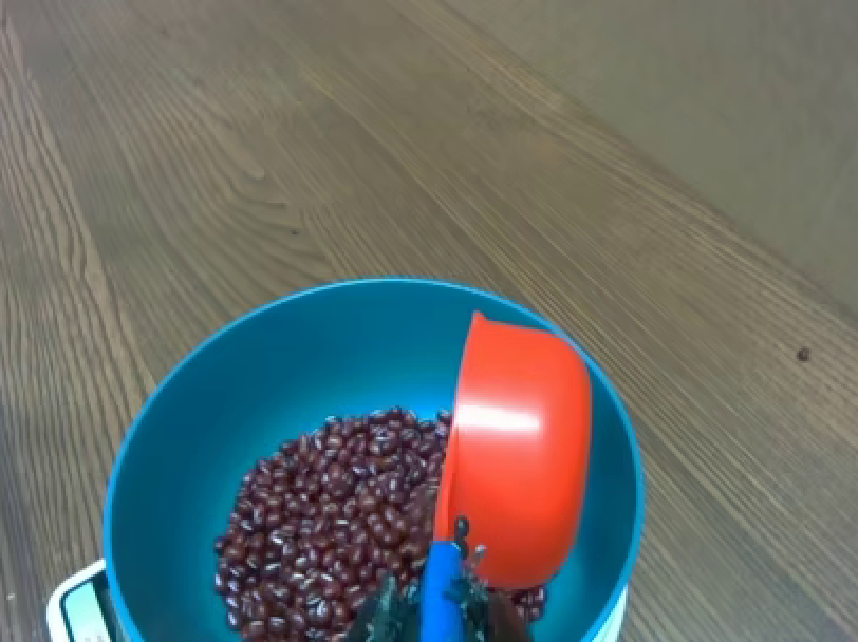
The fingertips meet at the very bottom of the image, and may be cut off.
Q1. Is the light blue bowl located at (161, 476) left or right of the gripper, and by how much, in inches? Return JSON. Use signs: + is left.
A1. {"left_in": 4.1}

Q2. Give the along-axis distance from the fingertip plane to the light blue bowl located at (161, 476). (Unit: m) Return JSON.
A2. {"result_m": 0.128}

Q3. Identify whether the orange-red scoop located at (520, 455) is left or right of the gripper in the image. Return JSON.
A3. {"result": "right"}

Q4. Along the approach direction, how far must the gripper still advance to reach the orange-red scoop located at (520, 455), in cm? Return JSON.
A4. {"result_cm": 4.6}

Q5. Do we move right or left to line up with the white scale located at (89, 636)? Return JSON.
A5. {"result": "left"}

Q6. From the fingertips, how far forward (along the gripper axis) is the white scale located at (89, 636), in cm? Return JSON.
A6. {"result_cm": 12.8}

